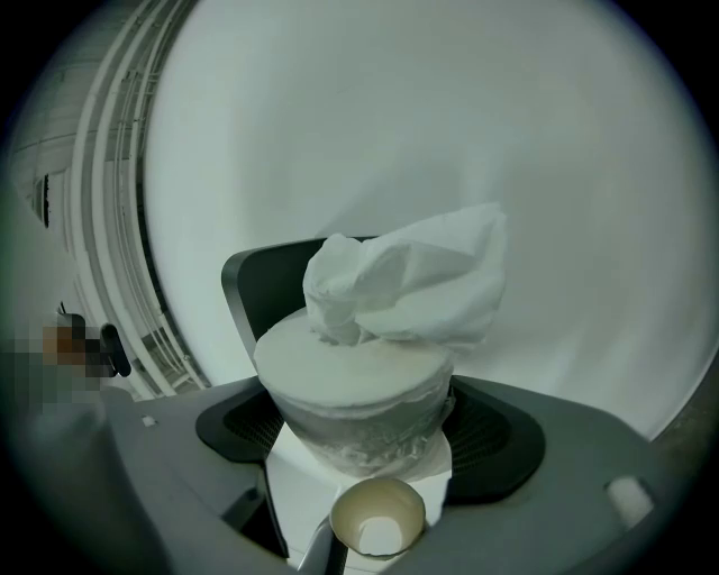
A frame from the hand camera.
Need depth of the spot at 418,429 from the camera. 6.9 cm or so.
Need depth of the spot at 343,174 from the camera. 9.8 cm or so.
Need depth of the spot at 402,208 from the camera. 9.7 cm or so.
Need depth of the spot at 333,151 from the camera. 9.4 cm or so.
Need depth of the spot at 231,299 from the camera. 8.5 cm or so.
